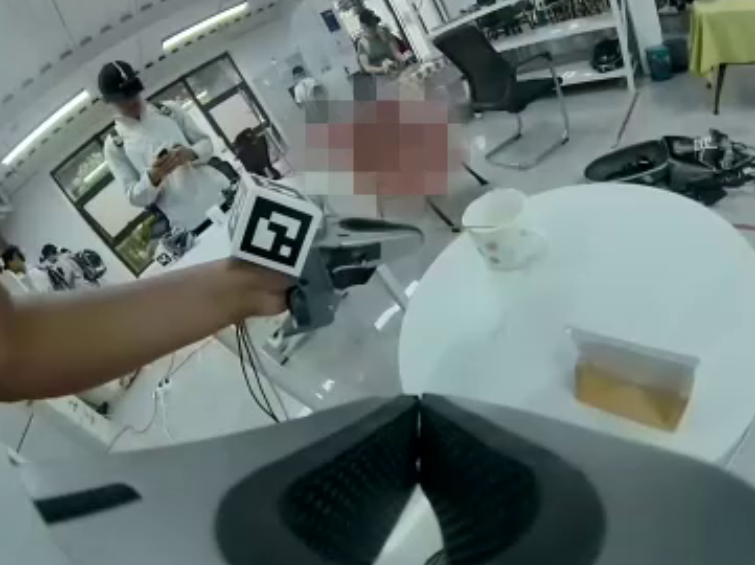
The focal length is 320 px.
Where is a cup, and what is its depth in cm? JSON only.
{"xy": [505, 206], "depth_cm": 46.5}
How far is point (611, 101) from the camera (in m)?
2.208
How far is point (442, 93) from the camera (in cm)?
302.6
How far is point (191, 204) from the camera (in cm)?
124.0
